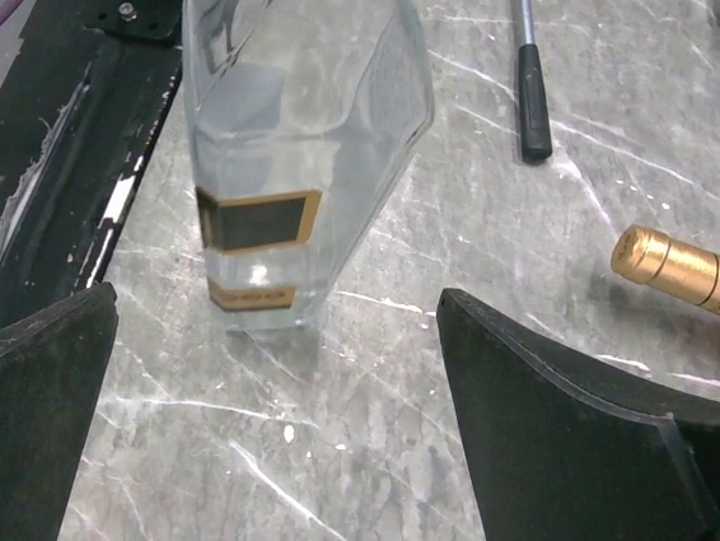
To approach the black tool handle, should a gripper at the image's centre head left or right in the picture?
right
Were the black tool handle moved across to the gripper's other side, would it appear left of the gripper in the image?
yes
